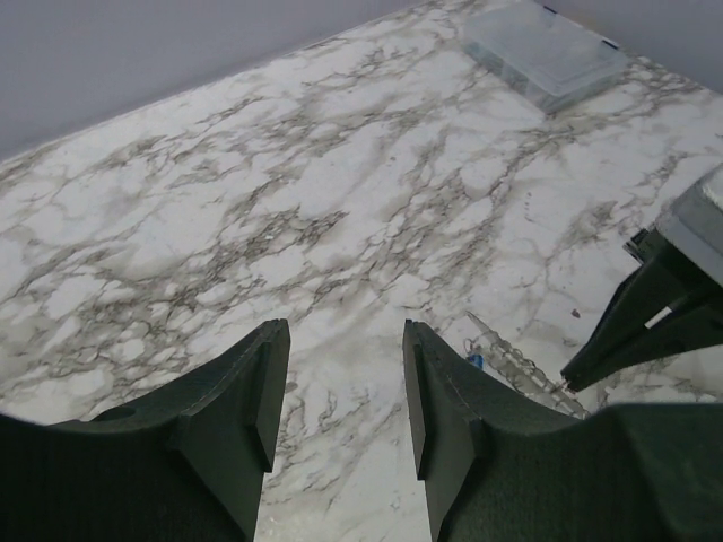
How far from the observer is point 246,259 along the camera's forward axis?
1.517 ft

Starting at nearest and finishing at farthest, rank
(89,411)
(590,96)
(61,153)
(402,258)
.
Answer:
(89,411), (402,258), (61,153), (590,96)

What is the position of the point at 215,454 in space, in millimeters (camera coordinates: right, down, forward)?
(-27, 32, 78)

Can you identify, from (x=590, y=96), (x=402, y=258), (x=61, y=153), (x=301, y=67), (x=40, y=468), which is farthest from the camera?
(x=301, y=67)

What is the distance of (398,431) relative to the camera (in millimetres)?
363

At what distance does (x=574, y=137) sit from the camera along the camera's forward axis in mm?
569

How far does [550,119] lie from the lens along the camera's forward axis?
0.59m

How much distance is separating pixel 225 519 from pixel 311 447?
288mm

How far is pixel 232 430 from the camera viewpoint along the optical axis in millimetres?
87

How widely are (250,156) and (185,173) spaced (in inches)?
3.15

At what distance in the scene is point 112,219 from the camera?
0.49 metres

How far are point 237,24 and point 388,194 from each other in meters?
0.35

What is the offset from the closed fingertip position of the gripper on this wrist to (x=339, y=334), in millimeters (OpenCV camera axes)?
(-17, 35, 263)

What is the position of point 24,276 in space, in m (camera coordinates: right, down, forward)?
(-0.352, 0.000, 0.452)

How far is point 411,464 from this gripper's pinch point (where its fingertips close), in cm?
23.9

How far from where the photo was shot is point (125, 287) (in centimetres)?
44.3

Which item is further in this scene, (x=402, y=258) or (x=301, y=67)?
(x=301, y=67)

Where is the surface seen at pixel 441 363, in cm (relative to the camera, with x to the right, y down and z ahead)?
(1.8, 2.0, 10.2)

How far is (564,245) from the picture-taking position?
47.0 cm

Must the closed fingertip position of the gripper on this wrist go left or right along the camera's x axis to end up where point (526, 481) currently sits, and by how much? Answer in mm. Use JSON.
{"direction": "right", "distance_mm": 25}

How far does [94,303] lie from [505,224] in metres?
0.43

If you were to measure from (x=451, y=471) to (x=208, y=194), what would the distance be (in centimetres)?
49.8

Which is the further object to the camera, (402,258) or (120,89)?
(120,89)

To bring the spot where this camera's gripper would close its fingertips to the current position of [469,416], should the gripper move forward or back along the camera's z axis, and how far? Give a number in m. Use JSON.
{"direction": "back", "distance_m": 0.079}

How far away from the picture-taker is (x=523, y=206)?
0.50 metres

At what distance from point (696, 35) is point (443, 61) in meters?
0.36

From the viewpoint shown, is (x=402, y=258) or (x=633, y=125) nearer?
(x=402, y=258)
